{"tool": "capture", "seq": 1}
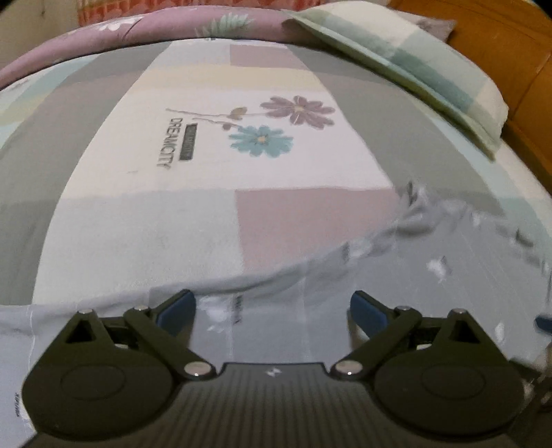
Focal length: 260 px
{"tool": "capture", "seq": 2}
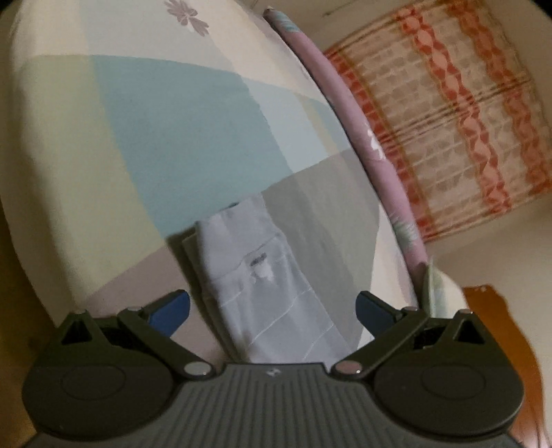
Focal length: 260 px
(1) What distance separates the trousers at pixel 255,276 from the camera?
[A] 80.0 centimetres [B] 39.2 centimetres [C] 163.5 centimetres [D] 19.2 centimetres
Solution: [D] 19.2 centimetres
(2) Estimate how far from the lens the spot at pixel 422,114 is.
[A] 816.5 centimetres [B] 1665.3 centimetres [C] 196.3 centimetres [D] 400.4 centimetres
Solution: [C] 196.3 centimetres
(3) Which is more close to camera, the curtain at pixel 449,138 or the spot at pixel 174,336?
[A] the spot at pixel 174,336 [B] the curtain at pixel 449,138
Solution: [A] the spot at pixel 174,336
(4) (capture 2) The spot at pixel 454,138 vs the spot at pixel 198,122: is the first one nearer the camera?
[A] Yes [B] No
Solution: [B] No
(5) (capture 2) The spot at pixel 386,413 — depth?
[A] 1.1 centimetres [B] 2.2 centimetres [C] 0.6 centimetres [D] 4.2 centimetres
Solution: [D] 4.2 centimetres
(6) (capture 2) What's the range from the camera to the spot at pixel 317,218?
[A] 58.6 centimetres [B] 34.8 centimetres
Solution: [B] 34.8 centimetres
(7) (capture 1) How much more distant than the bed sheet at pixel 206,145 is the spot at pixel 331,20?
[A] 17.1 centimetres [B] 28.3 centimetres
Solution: [B] 28.3 centimetres
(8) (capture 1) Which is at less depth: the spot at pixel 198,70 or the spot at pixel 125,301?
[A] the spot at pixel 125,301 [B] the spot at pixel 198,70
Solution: [A] the spot at pixel 125,301
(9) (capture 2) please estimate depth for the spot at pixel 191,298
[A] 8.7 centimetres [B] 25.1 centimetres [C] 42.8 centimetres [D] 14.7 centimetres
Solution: [D] 14.7 centimetres
